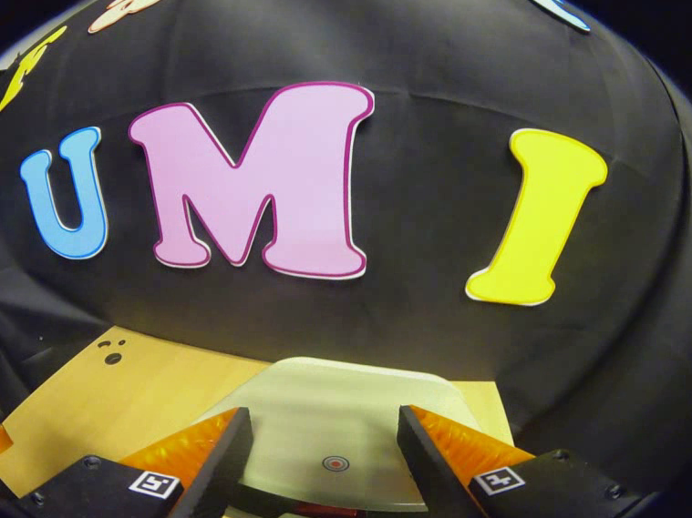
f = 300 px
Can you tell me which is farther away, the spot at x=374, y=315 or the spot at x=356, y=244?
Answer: spot at x=374, y=315
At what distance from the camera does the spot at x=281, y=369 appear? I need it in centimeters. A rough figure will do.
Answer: 25
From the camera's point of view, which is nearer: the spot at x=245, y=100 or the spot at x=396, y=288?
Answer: spot at x=245, y=100
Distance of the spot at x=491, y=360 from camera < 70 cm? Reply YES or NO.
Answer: YES
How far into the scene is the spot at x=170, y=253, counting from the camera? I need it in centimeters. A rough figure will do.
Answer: 42
